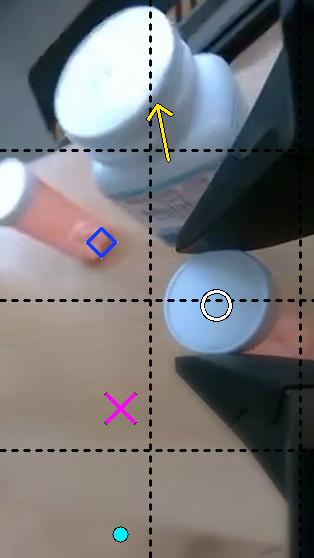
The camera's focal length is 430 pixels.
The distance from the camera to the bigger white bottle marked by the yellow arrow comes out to 13.7 centimeters.
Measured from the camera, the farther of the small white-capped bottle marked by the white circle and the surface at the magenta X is the surface at the magenta X.
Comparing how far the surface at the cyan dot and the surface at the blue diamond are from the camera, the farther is the surface at the cyan dot.
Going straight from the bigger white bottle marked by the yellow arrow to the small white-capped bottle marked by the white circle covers 6.9 centimeters.
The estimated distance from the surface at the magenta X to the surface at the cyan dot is 20.3 centimeters.
